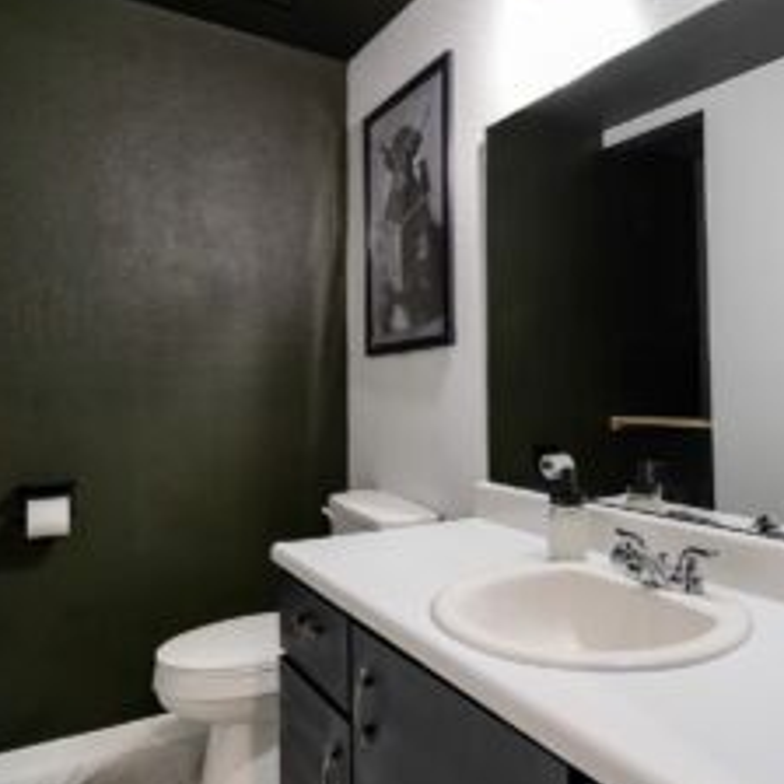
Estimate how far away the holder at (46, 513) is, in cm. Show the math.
Opposite edges: (47, 484), (47, 541)
Actual span ≈ 18.1 cm
Span in the image = 541 - 484 = 57 px
Focal length ≈ 650 px
Depth = focal length * actual span / span in the image = 650 * 18.1 / 57 = 206.4 cm
